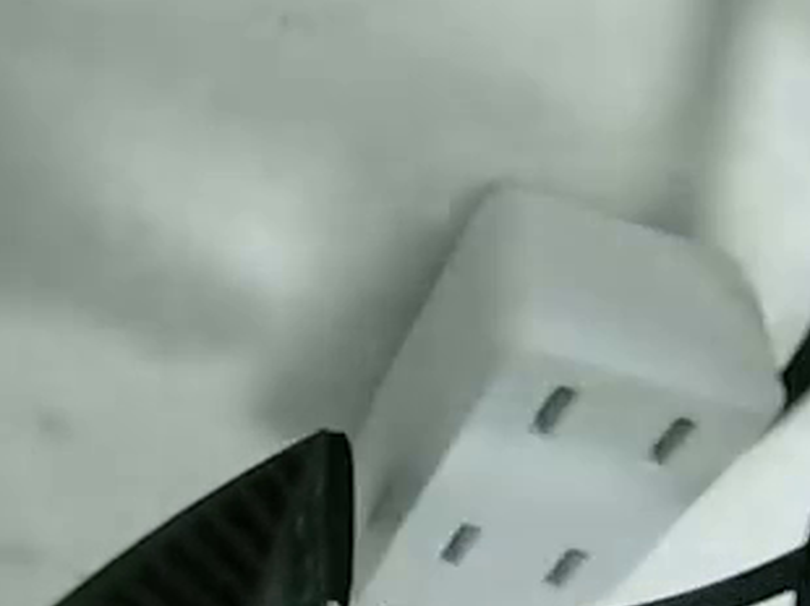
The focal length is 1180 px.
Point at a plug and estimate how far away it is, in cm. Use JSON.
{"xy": [583, 369], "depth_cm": 10.3}
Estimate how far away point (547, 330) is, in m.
0.103
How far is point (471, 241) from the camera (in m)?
0.116
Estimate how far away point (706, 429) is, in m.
0.110
